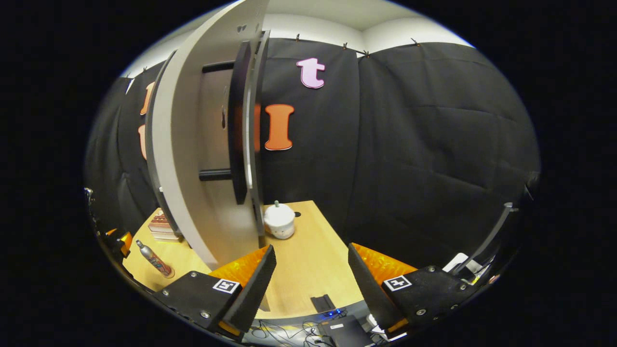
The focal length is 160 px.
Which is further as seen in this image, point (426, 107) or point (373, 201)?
point (373, 201)

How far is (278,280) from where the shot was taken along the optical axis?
0.162 meters

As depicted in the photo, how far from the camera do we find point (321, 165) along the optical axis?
342 millimetres

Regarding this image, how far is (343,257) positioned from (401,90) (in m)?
0.353

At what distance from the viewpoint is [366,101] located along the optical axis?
0.303 metres

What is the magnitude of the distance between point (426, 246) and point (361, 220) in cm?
18.7

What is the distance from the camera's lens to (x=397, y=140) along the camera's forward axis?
25.6cm

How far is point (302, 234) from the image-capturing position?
25.7 cm

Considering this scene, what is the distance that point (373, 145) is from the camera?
1.034 ft

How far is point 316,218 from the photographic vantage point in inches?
11.81

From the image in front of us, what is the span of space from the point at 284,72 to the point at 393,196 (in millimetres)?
370

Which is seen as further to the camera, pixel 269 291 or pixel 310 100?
pixel 310 100

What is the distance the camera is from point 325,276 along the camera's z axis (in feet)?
0.541

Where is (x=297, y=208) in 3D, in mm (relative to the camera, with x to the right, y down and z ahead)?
(-28, 80, 336)

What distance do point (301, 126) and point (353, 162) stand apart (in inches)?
6.07

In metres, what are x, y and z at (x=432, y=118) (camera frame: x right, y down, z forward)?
(0.206, -0.111, 0.179)
